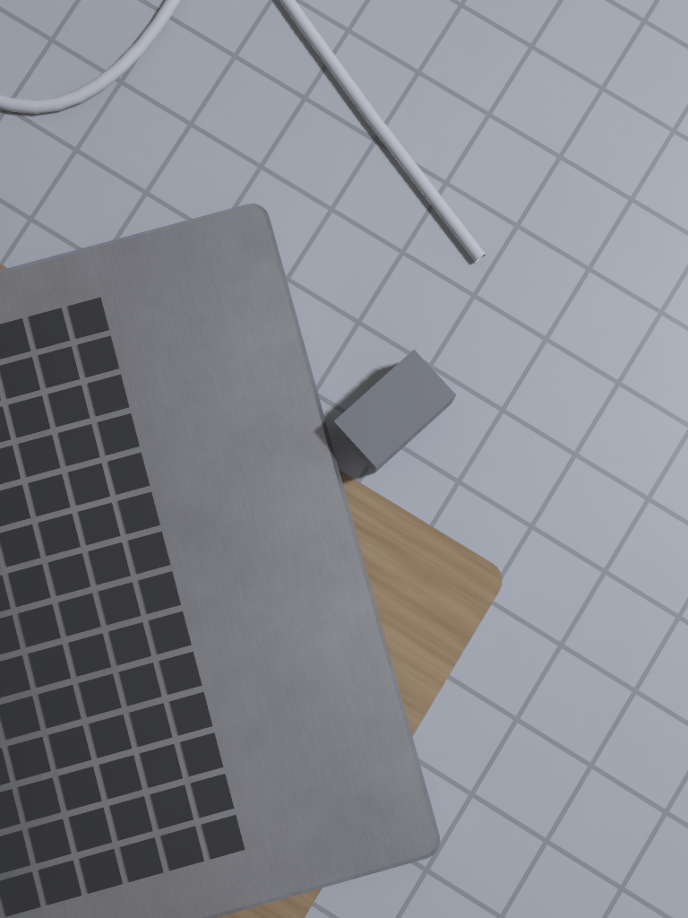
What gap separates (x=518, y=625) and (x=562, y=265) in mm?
173

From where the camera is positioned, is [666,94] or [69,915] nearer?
[69,915]

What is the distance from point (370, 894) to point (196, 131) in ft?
1.214

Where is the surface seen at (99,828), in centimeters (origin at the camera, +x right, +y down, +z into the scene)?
(-11.0, 16.7, 65.6)

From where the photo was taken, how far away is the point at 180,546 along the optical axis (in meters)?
0.670

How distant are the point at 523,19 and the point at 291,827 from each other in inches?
15.81

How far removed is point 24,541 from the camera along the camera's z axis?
2.196 feet

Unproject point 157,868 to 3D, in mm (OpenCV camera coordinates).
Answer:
(-84, 184, 654)

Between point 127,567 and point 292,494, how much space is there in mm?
83

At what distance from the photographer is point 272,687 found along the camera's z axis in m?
0.664

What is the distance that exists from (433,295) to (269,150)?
0.107 metres

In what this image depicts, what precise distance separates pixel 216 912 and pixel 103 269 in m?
0.300

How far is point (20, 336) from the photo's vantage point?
680 millimetres

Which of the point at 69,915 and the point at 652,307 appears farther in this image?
the point at 652,307

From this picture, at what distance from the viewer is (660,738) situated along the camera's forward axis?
67.3 cm

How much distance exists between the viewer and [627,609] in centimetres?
68.0

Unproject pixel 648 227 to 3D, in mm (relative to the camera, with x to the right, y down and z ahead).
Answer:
(147, -112, 699)

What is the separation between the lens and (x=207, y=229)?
68.6 cm

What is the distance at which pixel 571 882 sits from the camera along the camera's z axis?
0.666 metres

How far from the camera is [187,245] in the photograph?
68.6cm
